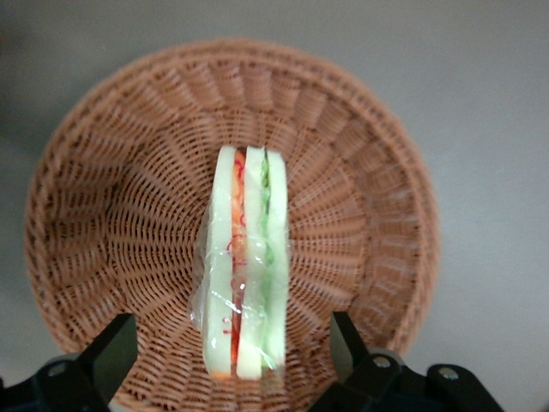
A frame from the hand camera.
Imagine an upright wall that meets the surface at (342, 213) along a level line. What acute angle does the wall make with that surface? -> ~88 deg
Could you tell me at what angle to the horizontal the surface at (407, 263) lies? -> ~58 deg
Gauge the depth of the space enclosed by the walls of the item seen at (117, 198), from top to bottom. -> ~0.046 m
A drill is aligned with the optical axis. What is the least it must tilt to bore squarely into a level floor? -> ~9 deg
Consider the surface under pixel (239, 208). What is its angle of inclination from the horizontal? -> ~31 deg
